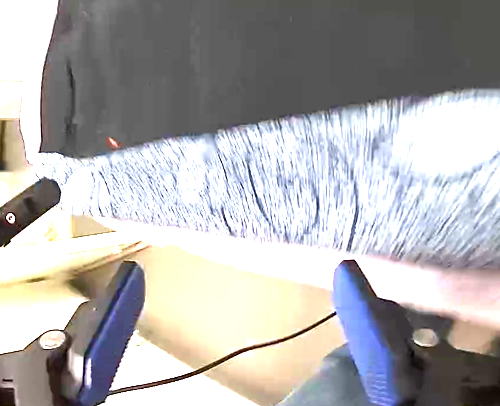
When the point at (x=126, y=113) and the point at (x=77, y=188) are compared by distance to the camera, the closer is the point at (x=126, y=113).
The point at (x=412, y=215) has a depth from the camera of 12.6 centimetres.
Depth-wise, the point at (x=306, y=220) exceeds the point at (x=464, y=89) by 4.8 centimetres.
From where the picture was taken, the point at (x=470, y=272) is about 11.3 centimetres away.
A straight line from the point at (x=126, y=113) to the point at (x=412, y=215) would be 16.2 centimetres long.
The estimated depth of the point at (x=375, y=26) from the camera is 12.2 centimetres.
